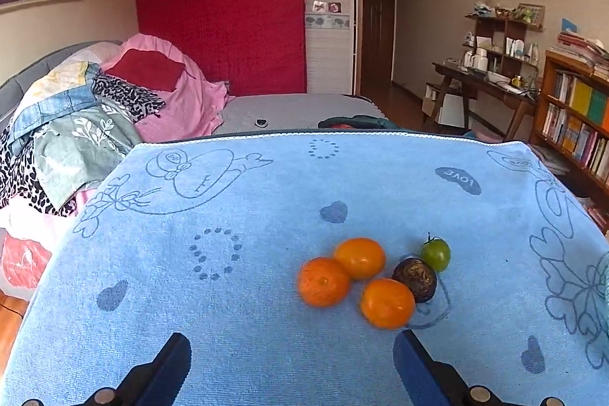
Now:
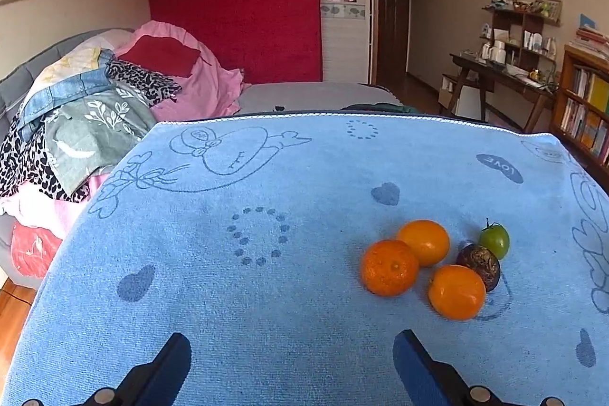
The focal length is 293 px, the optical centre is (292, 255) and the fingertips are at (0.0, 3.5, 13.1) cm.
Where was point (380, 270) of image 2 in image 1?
[310, 285]
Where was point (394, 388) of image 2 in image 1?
[321, 387]
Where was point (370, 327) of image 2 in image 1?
[303, 334]
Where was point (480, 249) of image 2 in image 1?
[415, 263]
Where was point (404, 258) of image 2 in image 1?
[332, 274]
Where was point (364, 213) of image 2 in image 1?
[310, 232]
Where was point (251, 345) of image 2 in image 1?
[201, 348]
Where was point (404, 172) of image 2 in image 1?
[355, 191]
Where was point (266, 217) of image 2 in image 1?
[222, 238]
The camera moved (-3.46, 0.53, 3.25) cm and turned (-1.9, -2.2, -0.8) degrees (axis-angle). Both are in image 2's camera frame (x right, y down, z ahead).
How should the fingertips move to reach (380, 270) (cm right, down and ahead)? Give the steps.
Match in image 1: (310, 285)
Lens distortion: small
Without the rotation = (310, 285) rotated by (1.9, 2.2, 0.8) degrees = (321, 276)
Disparity in x = 321 - 380 = -59 px
Pixels from centre = 321 - 292 = 29 px
Depth = (focal length * move right - pixels from centre * move ahead) / disparity = (293 * (-3.46) - 29 * 3.25) / (-59) = (-1013.78 - 94.25) / (-59) = -1108.03 / (-59) = 18.8 cm
Right of the camera ≈ 5.9 cm
Down from the camera ≈ 1.0 cm
From the fingertips = (right, down, depth) - fingertips = (5.9, 1.0, 18.8) - (0.0, 3.5, 13.1) = (5.9, -2.5, 5.7) cm
If I closed now, would that point be between the fingertips? no
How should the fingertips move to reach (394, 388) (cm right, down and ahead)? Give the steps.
Match in image 1: (321, 387)
Lens distortion: too large to triangulate
Depth by eye ≈ 15.3 cm
Right of the camera ≈ 6.1 cm
Down from the camera ≈ 7.8 cm
From the fingertips = (right, down, depth) - fingertips = (6.1, 7.8, 15.3) - (0.0, 3.5, 13.1) = (6.1, 4.3, 2.2) cm
If I closed now, would that point be between the fingertips? no
